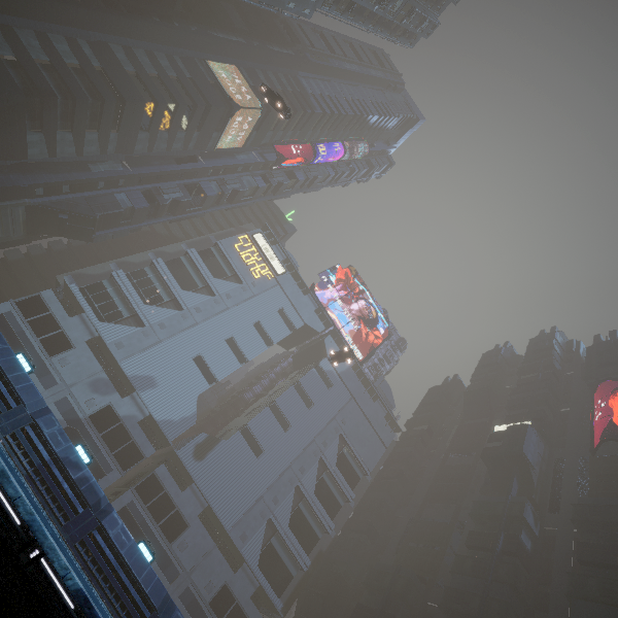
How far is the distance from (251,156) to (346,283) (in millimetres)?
32611

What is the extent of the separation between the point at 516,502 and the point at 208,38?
7534cm

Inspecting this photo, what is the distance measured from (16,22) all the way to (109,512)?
4689 centimetres

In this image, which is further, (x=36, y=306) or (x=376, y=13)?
(x=376, y=13)

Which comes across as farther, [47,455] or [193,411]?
[193,411]

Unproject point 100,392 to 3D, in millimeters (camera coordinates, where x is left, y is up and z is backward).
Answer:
(25058, -10117, -40356)

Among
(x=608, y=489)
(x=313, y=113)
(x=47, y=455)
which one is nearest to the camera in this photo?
(x=47, y=455)

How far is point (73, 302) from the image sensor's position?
1733 inches

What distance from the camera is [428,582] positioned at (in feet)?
136

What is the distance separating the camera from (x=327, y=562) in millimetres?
51777

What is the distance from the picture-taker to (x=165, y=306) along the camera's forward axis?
49701 mm

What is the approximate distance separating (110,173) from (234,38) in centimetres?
2930

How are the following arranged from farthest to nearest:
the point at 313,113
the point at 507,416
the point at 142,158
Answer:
1. the point at 313,113
2. the point at 507,416
3. the point at 142,158

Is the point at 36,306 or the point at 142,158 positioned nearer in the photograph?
the point at 36,306

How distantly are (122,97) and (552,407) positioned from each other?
251 feet

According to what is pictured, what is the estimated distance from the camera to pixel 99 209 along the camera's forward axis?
44082mm

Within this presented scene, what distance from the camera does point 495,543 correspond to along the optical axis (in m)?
37.2

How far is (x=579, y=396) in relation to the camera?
56.3 m

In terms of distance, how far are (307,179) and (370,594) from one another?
74.2 metres

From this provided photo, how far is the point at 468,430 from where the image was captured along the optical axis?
215ft

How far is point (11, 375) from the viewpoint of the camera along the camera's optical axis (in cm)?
1689

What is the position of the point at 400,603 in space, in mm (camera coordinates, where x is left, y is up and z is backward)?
(-10925, -35111, -39063)

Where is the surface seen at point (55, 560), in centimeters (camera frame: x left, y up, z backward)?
(347, -345, -461)
